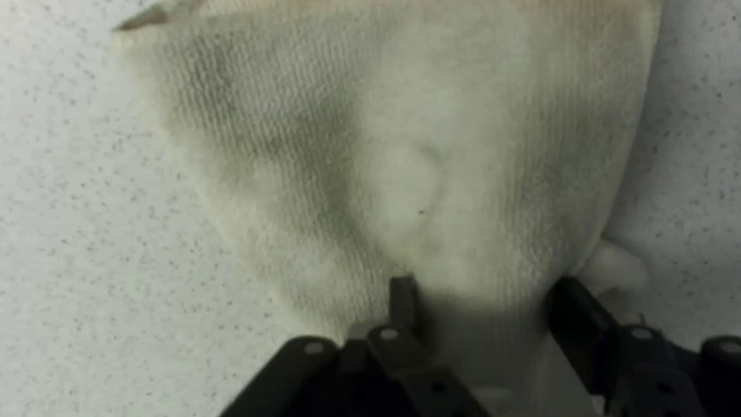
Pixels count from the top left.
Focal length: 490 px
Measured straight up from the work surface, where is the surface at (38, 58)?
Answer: Its height is 0.0 inches.
